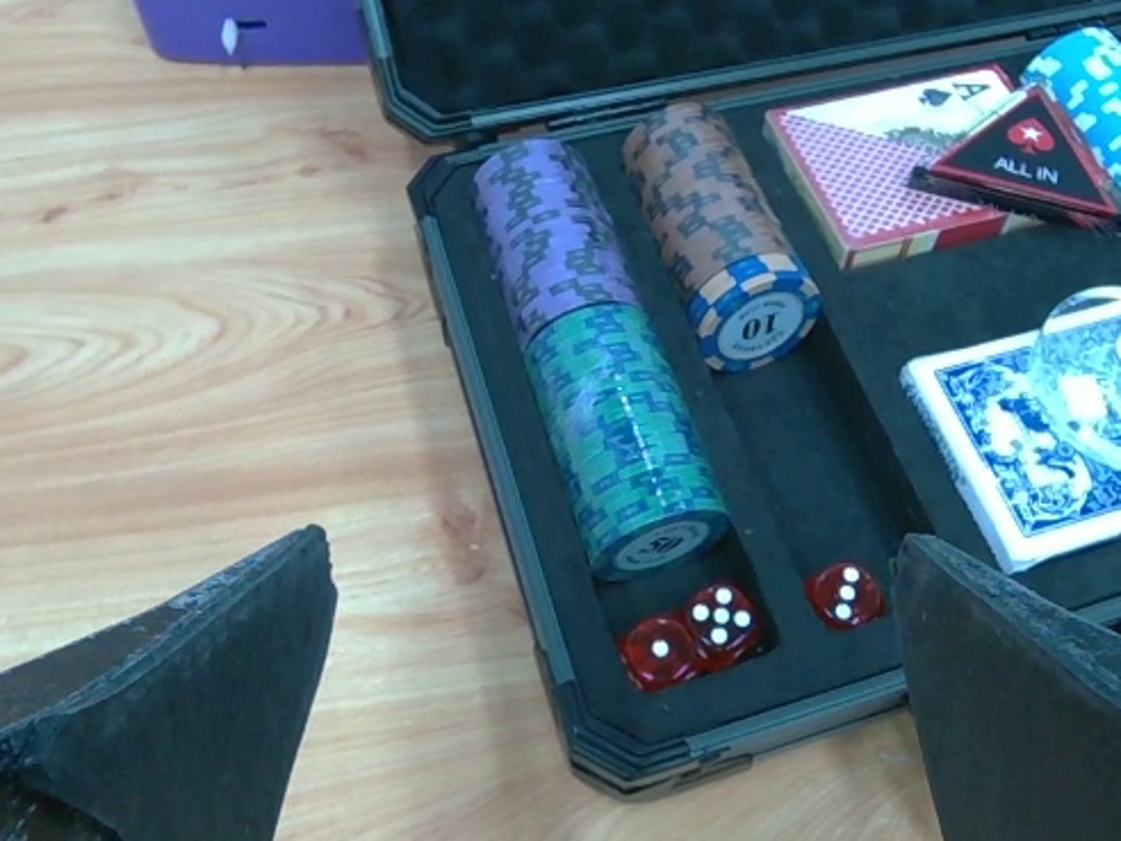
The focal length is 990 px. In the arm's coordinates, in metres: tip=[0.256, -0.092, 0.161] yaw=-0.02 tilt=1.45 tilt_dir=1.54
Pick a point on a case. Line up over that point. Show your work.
Case: at (579, 3)
Going straight down, the gripper lands at: (599, 739)
Offset right in the image ≈ -0.011 m
Offset up in the image ≈ 0.249 m
Image right, in the arm's axes = (cos(yaw), sin(yaw)) = (cos(-0.02), sin(-0.02)) = (1.000, -0.020)
Image up, in the arm's axes = (-sin(yaw), cos(yaw)) = (0.020, 1.000)
Move = offset right × image right + offset up × image up = -0.011 × (1.000, -0.020) + 0.249 × (0.020, 1.000) = (-0.006, 0.249) m
New position = tip + move = (0.256, -0.092) + (-0.006, 0.249) = (0.250, 0.157) m
Distance to move = √((-0.006)² + 0.249²) = 0.249 m
Lined up already (within 0.02 m)? 0.249 ≥ 0.02, so no
